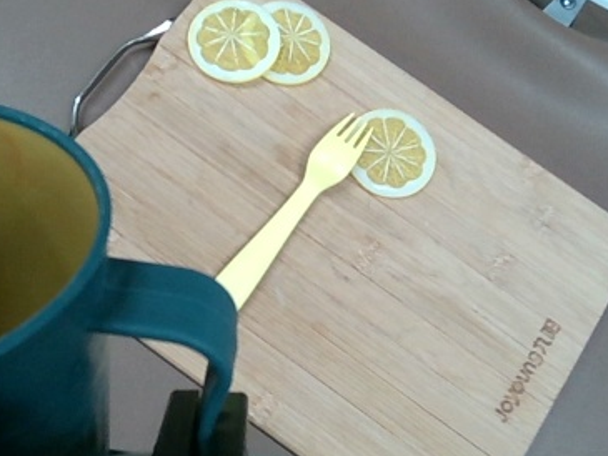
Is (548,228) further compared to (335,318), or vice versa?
(548,228)

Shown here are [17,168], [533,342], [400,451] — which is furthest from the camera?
[533,342]

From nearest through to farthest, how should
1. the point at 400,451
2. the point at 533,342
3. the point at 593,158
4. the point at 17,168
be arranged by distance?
the point at 17,168
the point at 400,451
the point at 533,342
the point at 593,158

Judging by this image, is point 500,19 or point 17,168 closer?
point 17,168

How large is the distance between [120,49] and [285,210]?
0.15 meters

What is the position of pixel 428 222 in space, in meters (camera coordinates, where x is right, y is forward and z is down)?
(0.077, 0.412, -0.004)

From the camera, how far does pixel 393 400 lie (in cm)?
38.6

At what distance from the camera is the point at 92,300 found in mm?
106

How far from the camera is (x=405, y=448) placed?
38.2cm

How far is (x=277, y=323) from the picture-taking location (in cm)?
38.2

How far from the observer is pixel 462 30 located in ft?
1.47

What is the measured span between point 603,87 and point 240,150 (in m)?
0.26

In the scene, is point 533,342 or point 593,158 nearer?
point 533,342

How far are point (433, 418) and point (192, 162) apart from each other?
21.0cm

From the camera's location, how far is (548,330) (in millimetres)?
412

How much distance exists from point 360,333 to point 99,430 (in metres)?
0.27

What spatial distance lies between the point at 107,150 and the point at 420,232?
0.655 ft

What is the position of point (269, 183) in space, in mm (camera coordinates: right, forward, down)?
(-22, 398, -27)

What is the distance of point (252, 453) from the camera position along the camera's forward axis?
378 mm

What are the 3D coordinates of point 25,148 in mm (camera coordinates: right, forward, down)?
(-56, 126, -16)

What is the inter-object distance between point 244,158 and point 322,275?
8.6 centimetres

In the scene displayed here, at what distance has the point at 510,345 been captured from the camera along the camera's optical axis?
0.41 metres

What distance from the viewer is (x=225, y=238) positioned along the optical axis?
38.7 cm
